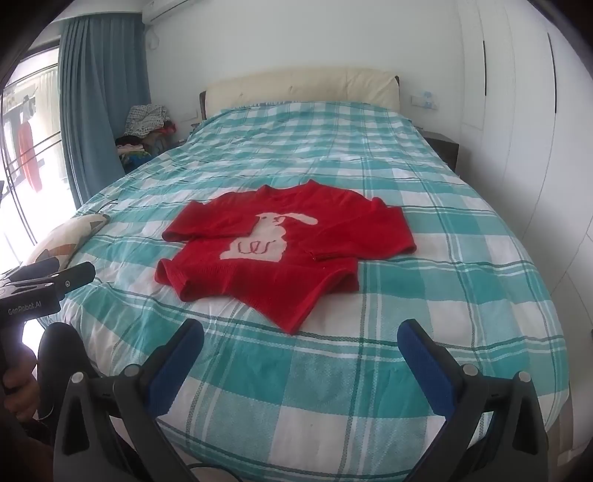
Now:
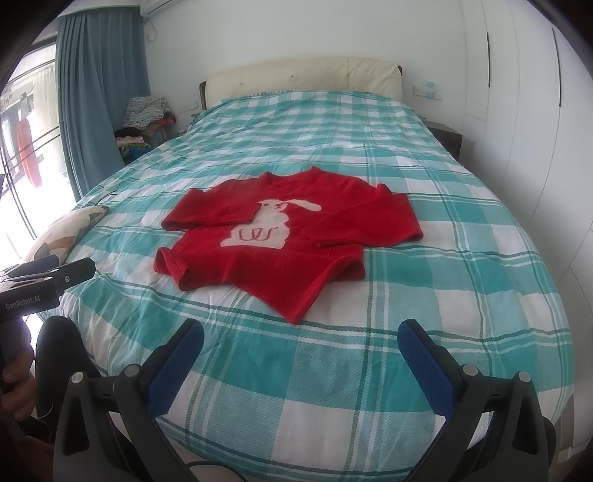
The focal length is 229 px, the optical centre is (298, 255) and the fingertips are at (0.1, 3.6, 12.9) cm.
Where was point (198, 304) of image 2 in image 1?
[198, 314]
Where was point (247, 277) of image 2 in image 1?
[245, 289]
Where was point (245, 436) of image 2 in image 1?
[243, 440]
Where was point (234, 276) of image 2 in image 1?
[233, 288]
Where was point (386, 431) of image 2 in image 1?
[378, 436]
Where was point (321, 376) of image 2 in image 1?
[315, 384]
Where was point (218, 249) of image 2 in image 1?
[218, 262]
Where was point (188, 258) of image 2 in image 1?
[188, 270]
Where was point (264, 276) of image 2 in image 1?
[262, 288]
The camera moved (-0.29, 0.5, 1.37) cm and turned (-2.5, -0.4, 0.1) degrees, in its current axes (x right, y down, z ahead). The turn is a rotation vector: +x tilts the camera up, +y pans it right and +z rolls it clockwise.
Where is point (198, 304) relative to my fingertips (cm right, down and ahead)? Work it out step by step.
Match in image 1: (198, 314)
Lens distortion: small
With the camera's turn undone = (198, 314) rotated by (2.5, 0.4, -0.1) degrees = (201, 303)
Shift in x = 201 - 198 = 3 px, too small to triangulate
Estimated depth: about 30.2 cm
Right of the camera: about -14.5 cm
Down from the camera: about 7.0 cm
From the fingertips = (right, down, depth) - fingertips = (-14.5, 7.0, 30.2) - (0.1, 3.6, 12.9) = (-14.6, 3.4, 17.3) cm
Is that point where the fingertips would close? no
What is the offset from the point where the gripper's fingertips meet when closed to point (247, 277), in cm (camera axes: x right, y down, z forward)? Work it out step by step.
Match in image 1: (245, 289)
Lens distortion: small
With the camera's turn undone = (245, 289) rotated by (2.5, 0.4, -0.1) degrees = (247, 279)
Shift in y = 279 - 277 = 2 px, too small to triangulate
Estimated depth: about 31.4 cm
Right of the camera: about -7.3 cm
Down from the camera: about 3.1 cm
From the fingertips = (right, down, depth) - fingertips = (-7.3, 3.1, 31.4) - (0.1, 3.6, 12.9) = (-7.4, -0.5, 18.5) cm
Is that point where the fingertips would close? no
